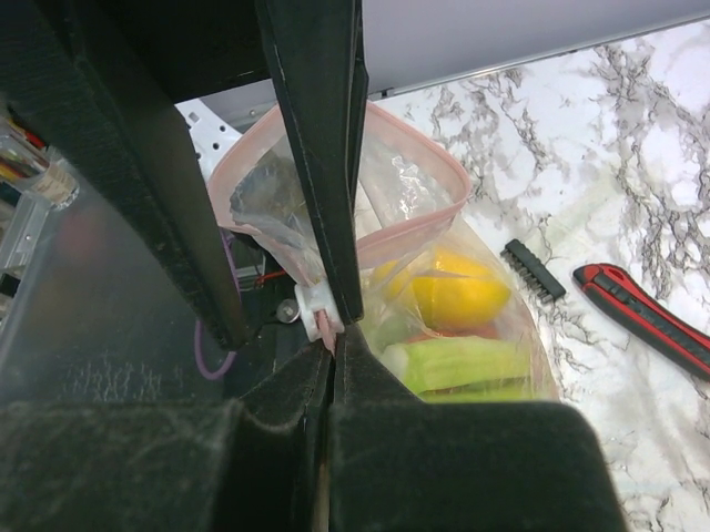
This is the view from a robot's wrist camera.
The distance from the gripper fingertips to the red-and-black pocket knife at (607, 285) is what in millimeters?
346 millimetres
